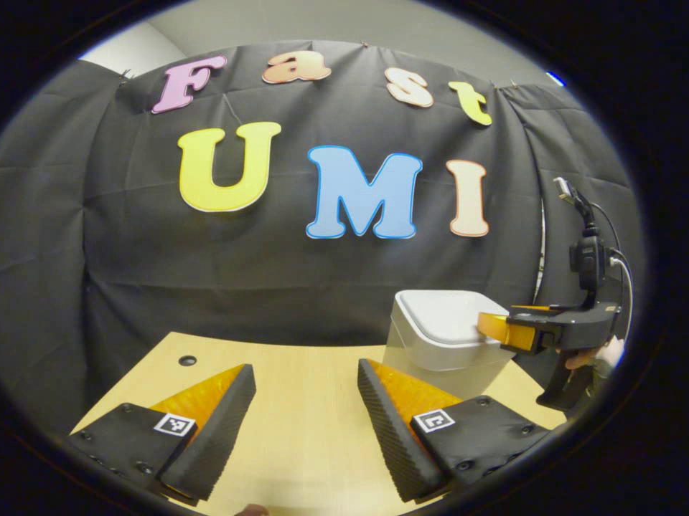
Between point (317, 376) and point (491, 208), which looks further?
point (491, 208)

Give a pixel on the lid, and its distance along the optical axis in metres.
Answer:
(443, 318), 0.349 metres

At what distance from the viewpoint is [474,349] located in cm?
27.3

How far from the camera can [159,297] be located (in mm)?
616

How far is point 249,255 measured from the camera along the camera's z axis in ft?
2.22

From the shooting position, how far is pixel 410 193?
30.11 inches

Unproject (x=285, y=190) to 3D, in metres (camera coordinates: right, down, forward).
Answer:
(-0.177, -0.239, 0.669)

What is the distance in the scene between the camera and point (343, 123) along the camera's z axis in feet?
2.23

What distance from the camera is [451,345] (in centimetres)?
27.6

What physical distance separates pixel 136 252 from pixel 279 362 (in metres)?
0.66

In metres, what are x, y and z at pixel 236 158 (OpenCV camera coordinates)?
(-0.330, -0.373, 0.614)

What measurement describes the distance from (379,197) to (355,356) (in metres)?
0.58

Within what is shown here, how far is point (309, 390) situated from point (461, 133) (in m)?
1.20

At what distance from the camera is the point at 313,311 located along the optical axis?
75.2 centimetres

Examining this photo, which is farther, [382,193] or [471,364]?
[382,193]

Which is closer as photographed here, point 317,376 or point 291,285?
point 317,376

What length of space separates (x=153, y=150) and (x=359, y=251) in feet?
2.83

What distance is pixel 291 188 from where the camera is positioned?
0.67 m
